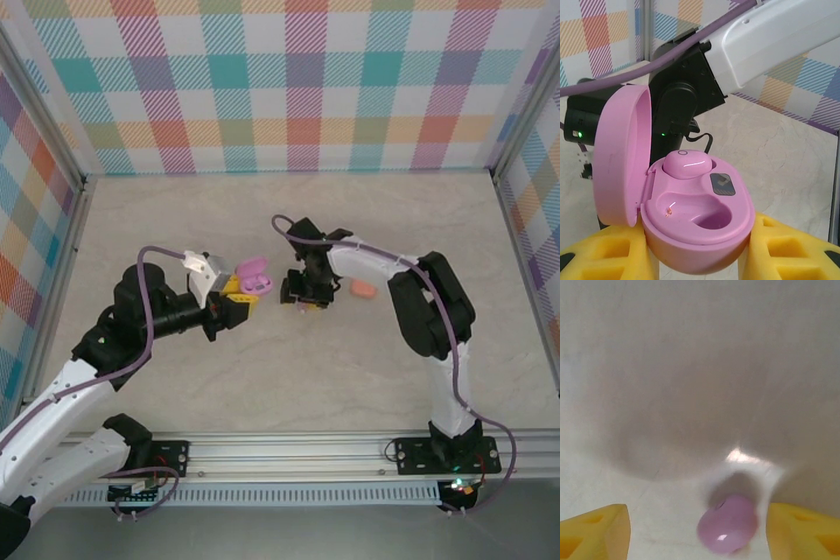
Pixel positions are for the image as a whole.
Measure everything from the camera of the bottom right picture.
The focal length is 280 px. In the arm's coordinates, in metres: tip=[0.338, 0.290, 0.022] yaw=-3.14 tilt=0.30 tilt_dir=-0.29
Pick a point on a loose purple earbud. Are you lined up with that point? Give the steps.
Loose purple earbud: at (728, 523)
Spot straight below the gripper: (698, 514)
Offset right in the picture ≈ 0.010 m
Offset up in the picture ≈ 0.001 m
Picture right, in the arm's axes = (cos(yaw), sin(yaw)) = (cos(-3.14), sin(-3.14)) = (-1.000, -0.002)
Picture up, in the arm's axes = (-sin(yaw), cos(yaw)) = (0.002, -1.000)
Move = offset right · picture right + offset up · picture up = 0.010 · (-1.000, -0.002) + 0.001 · (0.002, -1.000) = (-0.010, -0.001) m
New position = tip + move = (0.338, 0.290) + (-0.010, -0.001) = (0.328, 0.289) m
Length of the move = √((-0.010)² + (-0.001)²) = 0.010 m
Lined up (within 0.02 m)? 0.010 < 0.02, so yes
